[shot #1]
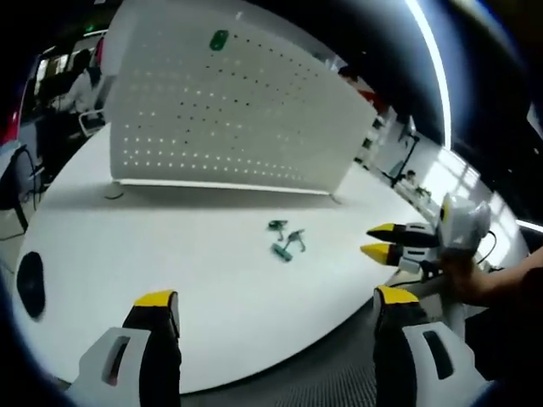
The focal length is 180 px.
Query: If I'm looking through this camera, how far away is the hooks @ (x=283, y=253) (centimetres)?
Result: roughly 31.7 centimetres
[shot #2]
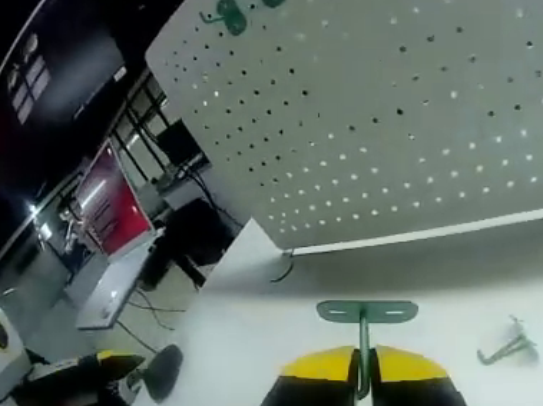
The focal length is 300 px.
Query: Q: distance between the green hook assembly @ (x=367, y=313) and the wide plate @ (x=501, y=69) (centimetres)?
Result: roughly 20.8 centimetres
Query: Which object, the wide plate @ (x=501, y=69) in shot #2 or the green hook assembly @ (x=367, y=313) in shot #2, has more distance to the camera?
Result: the wide plate
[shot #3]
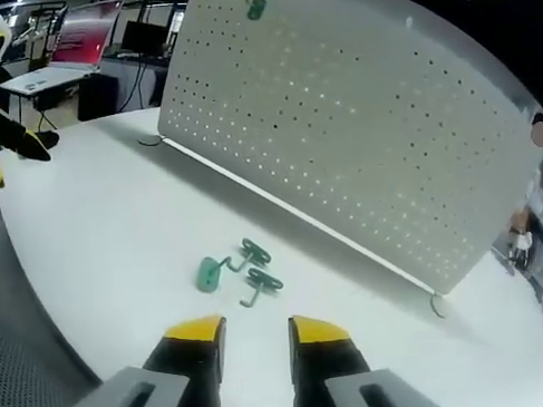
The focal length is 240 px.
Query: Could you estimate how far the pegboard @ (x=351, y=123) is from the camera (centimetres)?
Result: roughly 32.4 centimetres
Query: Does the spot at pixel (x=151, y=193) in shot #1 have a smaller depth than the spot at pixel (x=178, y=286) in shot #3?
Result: nope
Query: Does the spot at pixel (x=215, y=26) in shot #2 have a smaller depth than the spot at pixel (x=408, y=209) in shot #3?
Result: yep
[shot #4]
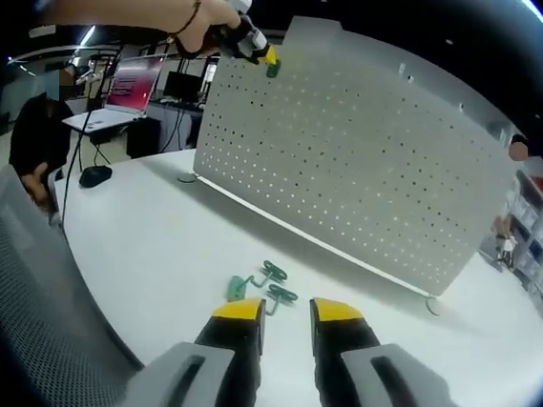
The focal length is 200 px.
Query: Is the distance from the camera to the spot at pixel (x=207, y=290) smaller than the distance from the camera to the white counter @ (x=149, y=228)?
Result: yep
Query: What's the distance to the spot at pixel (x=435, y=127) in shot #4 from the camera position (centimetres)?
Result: roughly 24.4 centimetres
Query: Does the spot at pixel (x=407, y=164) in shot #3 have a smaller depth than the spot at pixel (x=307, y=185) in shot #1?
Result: yep
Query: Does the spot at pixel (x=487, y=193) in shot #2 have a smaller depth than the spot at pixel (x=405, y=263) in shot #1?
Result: nope
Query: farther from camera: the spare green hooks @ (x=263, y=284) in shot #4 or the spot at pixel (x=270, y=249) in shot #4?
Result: the spot at pixel (x=270, y=249) in shot #4
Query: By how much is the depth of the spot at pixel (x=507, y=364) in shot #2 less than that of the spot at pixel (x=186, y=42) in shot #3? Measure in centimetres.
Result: 21.5 centimetres
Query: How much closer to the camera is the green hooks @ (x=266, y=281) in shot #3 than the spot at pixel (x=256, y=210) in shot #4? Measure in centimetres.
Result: 20.7 centimetres
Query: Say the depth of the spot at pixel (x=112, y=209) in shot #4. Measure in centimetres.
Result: roughly 31.1 centimetres
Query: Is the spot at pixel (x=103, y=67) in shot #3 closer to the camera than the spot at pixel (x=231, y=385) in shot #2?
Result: nope
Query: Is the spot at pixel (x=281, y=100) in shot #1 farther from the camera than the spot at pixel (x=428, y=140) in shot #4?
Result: yep
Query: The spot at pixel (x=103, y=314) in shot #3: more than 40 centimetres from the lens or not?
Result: nope
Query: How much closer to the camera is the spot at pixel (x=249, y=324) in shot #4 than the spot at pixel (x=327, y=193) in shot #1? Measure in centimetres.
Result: 58.7 centimetres
